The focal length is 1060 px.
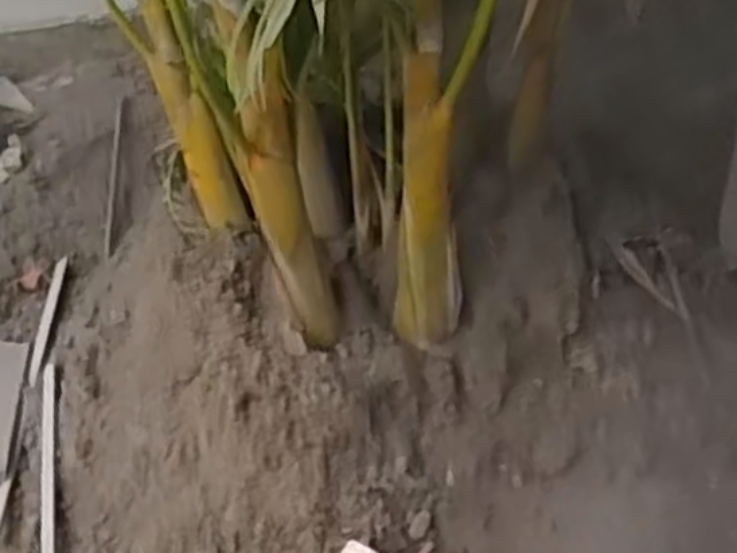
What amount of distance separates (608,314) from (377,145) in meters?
0.278

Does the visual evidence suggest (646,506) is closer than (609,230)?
Yes

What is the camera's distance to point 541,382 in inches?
40.40

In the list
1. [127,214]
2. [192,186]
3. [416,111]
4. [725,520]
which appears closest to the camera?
[416,111]

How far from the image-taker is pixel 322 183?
1.087m

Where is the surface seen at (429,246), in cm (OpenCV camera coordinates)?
(5.5, -2.7, 96.1)

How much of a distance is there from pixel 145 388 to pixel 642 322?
498mm

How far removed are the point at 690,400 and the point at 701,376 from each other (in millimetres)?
32

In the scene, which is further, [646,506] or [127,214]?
[127,214]

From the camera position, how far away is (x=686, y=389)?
1.065 metres

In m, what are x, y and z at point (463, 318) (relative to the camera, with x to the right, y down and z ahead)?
(0.092, 0.041, 1.045)

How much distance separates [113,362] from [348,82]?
37.8cm

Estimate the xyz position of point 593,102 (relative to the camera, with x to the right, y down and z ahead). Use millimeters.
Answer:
(247, -191, 1185)

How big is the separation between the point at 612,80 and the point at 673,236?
0.605 feet

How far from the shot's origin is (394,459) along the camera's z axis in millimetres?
1003

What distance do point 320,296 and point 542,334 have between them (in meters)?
0.216

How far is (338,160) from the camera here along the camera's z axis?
3.517 ft

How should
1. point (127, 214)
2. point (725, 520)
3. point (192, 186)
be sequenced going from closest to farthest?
1. point (725, 520)
2. point (192, 186)
3. point (127, 214)

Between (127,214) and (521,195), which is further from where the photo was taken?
(127,214)

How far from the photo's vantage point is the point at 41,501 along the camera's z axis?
103.7 cm

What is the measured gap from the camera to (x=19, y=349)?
3.917 feet

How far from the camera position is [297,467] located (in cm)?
96.3

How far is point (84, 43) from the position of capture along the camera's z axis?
5.250ft
